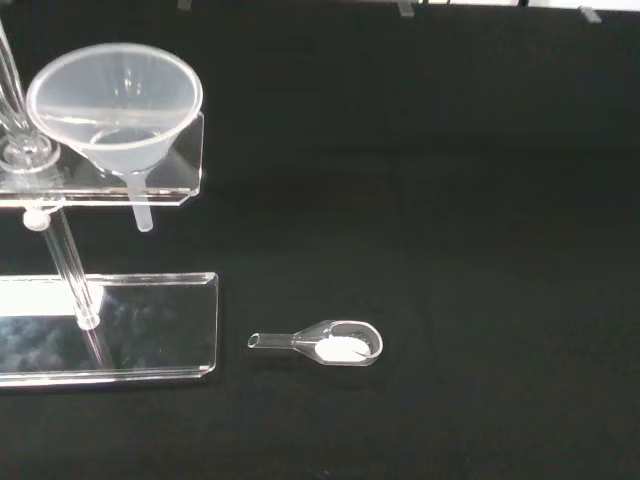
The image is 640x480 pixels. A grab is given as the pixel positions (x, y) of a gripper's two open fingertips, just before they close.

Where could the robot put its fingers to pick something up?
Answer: [[332, 358], [343, 317]]

